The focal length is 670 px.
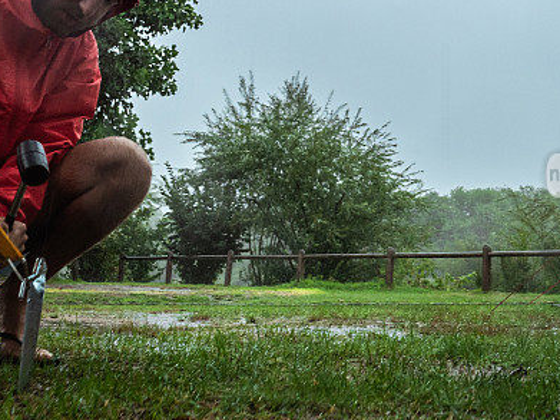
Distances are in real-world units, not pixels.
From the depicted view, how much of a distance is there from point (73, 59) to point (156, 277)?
1908 cm

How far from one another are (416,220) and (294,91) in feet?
21.3

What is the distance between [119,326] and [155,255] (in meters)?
17.8

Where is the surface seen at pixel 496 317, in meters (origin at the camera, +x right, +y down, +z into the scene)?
(1.86, 0.92, 5.81)

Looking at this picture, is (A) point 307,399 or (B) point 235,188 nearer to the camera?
(A) point 307,399

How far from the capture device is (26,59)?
2.53 meters

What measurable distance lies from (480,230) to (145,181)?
53516 mm

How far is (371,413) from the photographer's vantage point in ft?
6.13

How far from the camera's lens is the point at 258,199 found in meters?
23.5

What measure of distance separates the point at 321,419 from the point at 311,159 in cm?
2078

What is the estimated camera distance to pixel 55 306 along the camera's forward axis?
668cm

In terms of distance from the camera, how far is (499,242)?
25.0 metres

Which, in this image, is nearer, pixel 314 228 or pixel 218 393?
pixel 218 393

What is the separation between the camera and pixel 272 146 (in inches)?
895

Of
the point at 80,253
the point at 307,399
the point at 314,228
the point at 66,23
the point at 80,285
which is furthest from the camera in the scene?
the point at 314,228

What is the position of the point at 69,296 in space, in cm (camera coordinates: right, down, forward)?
(-268, 108, 870)

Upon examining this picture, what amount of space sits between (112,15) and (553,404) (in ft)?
7.07

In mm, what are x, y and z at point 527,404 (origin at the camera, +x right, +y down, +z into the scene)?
(698, 546, 1918)

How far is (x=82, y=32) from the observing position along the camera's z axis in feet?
8.62

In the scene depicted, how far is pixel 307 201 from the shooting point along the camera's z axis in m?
22.4

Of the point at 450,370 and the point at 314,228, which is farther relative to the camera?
the point at 314,228

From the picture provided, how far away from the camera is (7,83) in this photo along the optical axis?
2449 millimetres

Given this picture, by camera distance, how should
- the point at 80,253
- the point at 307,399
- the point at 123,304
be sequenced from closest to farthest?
the point at 307,399
the point at 80,253
the point at 123,304
